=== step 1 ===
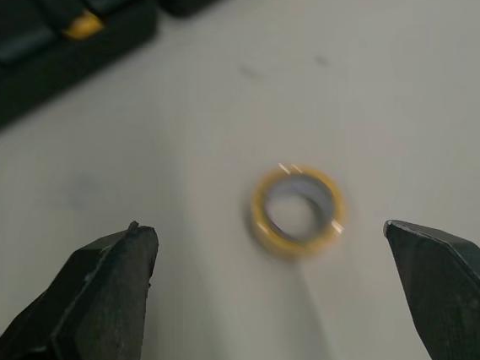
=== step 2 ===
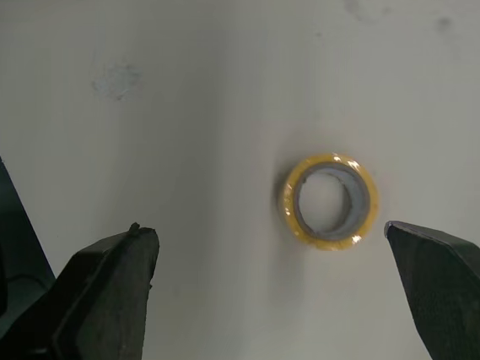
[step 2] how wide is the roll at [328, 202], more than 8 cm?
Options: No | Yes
No
